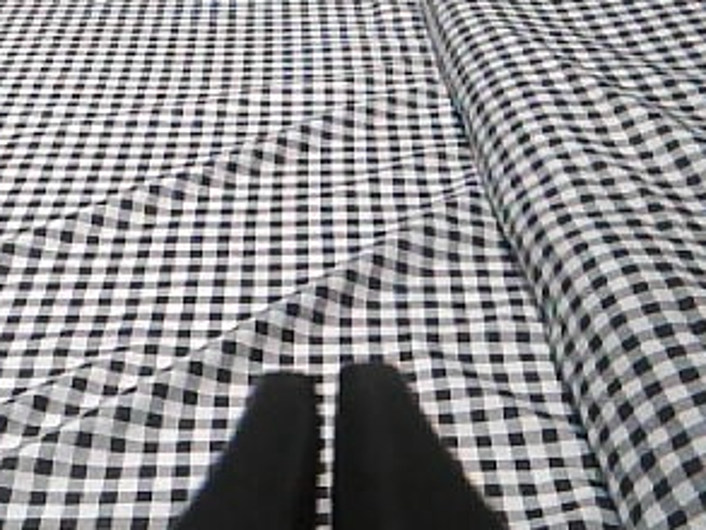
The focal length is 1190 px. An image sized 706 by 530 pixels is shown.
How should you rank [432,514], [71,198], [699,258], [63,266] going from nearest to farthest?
1. [432,514]
2. [699,258]
3. [63,266]
4. [71,198]

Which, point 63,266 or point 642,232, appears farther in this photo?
point 63,266

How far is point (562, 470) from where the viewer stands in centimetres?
73.9

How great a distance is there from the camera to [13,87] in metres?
1.185

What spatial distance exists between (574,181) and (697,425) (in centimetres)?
26.7

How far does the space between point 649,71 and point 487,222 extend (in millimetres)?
211

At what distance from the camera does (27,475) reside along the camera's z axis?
734 mm

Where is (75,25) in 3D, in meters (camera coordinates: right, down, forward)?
(-0.312, -0.269, 1.319)

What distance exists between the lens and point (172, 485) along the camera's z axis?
732 mm

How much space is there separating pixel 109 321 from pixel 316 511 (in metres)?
0.793

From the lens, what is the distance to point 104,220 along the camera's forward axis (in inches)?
38.30

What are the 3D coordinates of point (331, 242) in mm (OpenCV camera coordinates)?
(-17, -18, 951)

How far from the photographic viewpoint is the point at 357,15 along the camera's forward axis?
1340 mm

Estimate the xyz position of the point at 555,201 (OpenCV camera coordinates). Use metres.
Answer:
(0.147, -0.046, 0.868)

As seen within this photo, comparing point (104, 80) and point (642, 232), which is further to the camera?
point (104, 80)

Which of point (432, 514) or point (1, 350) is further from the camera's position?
point (1, 350)

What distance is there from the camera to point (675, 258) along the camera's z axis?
780mm

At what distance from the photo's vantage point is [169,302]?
34.81 inches

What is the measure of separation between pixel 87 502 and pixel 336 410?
2.116ft

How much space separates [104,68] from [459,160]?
16.12 inches

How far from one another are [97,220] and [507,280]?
33.5 cm

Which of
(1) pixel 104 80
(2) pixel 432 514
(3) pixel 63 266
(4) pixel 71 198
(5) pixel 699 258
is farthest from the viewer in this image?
(1) pixel 104 80

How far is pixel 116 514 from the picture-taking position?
0.712 meters
